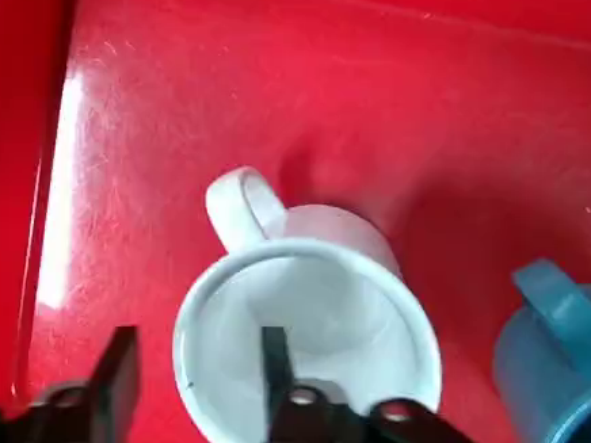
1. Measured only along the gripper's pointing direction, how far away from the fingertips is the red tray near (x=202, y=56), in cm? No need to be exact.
7 cm
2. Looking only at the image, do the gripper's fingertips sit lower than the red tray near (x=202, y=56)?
yes
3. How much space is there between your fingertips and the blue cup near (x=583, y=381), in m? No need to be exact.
0.10 m
